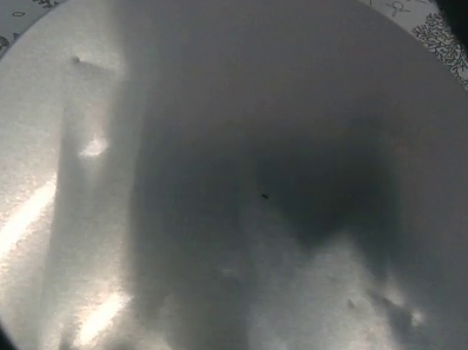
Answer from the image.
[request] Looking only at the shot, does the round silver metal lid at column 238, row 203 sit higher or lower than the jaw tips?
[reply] Higher.
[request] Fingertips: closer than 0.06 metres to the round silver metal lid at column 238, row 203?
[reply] Nope.
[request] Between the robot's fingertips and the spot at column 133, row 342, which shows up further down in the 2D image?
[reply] The spot at column 133, row 342.
